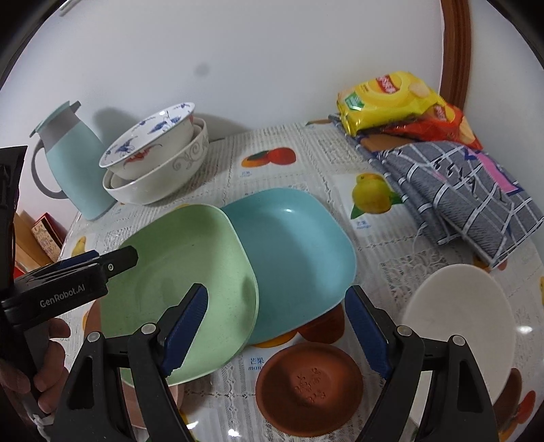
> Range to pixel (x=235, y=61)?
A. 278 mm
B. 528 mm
A
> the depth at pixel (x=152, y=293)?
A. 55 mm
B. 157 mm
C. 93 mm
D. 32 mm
B
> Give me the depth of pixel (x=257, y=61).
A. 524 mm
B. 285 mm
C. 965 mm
B
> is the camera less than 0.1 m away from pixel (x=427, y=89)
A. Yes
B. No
B
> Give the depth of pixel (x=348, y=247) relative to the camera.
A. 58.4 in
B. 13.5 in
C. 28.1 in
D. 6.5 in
D
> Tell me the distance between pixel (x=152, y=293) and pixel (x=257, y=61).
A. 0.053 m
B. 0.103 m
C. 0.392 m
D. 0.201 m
C
